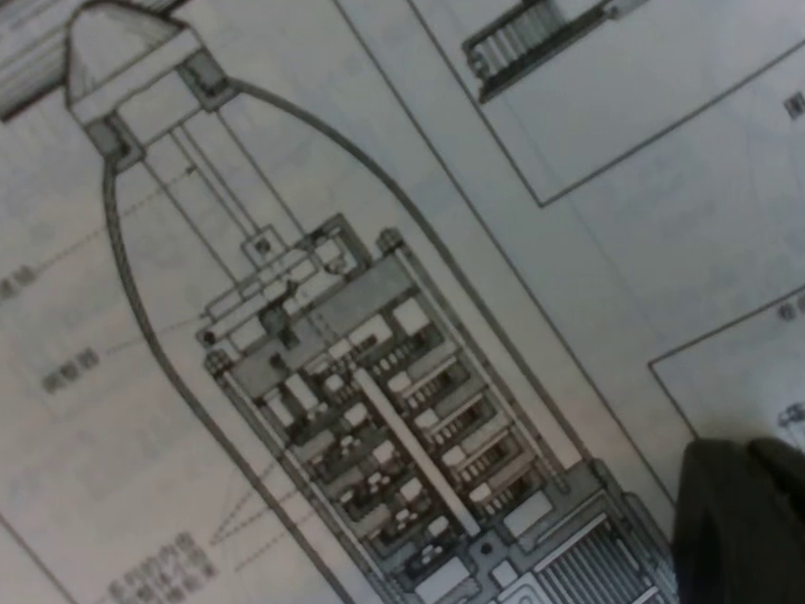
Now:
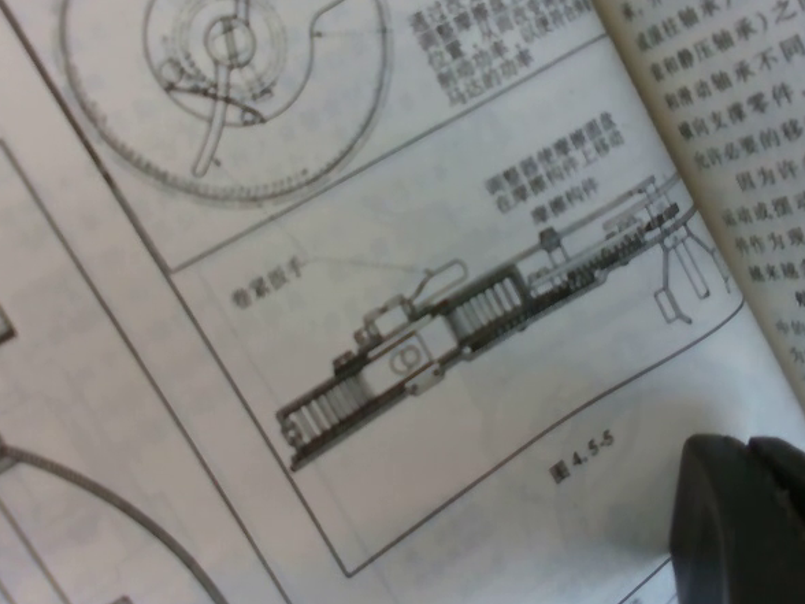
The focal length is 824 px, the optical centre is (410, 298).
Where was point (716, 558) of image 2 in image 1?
on the gripper
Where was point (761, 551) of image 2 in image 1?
on the gripper
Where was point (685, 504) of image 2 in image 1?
on the gripper
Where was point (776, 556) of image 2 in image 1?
on the gripper
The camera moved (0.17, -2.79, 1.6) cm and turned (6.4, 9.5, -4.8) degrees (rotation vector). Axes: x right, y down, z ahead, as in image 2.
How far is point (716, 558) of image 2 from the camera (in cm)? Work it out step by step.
Match in image 1: it moves with the camera, so can't triangulate
Estimated depth: about 8.1 cm
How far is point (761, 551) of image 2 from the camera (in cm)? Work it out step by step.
Match in image 1: it moves with the camera, so can't triangulate
Estimated depth: about 8.2 cm
